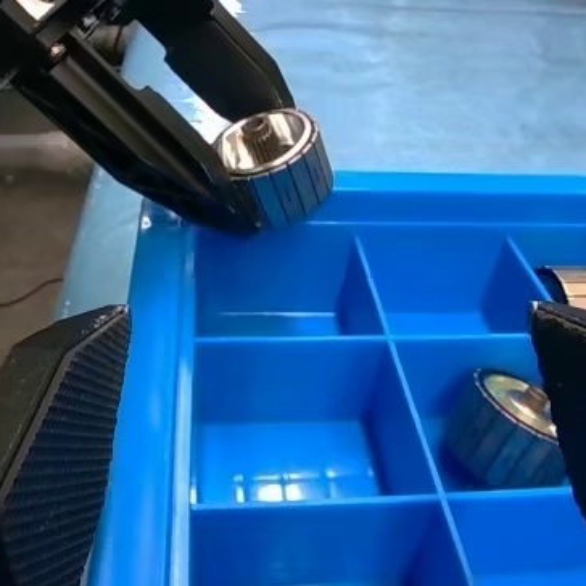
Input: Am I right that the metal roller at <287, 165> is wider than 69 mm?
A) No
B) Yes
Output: A
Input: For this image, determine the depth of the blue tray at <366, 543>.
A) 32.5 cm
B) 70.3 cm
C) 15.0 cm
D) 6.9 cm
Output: C
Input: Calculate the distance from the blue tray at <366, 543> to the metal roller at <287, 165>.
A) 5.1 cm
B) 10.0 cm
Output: B
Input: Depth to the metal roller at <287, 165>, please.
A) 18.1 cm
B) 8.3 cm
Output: A
